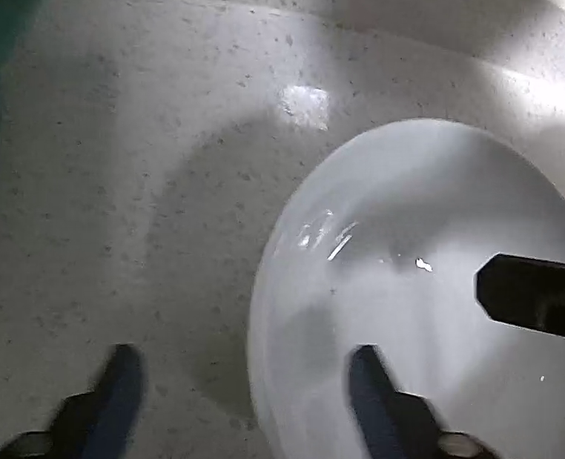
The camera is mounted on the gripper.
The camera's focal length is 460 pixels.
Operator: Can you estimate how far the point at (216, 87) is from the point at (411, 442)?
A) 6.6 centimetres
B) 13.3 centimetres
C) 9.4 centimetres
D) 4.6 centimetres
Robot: B
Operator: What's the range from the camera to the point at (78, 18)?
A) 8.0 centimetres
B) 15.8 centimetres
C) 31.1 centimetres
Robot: B
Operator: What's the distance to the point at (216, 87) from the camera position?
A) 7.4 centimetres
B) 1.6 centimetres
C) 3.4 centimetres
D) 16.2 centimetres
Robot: D
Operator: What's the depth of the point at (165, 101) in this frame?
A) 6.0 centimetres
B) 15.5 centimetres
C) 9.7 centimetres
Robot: B
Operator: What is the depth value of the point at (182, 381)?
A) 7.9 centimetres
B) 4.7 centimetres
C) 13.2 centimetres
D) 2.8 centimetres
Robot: C
